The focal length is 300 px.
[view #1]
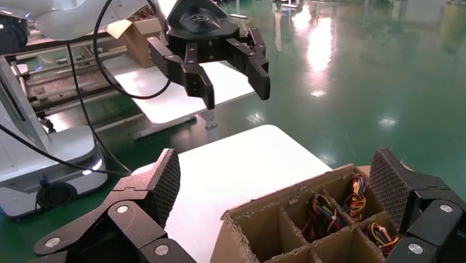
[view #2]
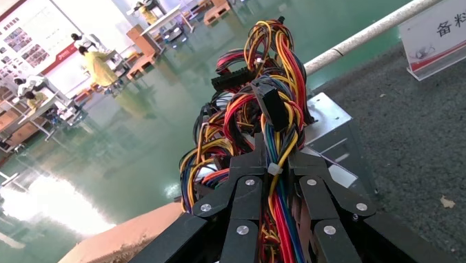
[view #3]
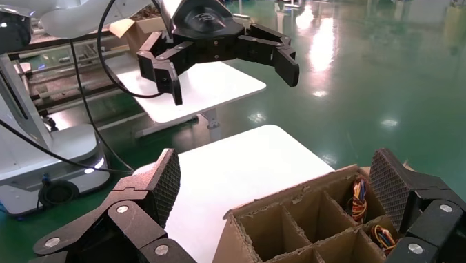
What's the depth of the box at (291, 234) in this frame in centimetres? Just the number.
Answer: 48
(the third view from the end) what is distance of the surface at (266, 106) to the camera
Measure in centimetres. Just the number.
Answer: 274
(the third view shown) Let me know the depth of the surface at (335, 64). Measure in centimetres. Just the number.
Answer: 342
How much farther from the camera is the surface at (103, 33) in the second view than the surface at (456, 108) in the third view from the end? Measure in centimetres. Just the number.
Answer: 480
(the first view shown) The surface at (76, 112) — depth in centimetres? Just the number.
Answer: 283
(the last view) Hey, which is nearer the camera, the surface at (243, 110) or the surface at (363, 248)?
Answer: surface at (363, 248)
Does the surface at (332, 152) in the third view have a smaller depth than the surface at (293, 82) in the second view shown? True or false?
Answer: False
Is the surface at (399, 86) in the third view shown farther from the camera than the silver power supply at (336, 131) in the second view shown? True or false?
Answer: True
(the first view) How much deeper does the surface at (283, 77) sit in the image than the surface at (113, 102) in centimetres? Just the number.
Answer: 43
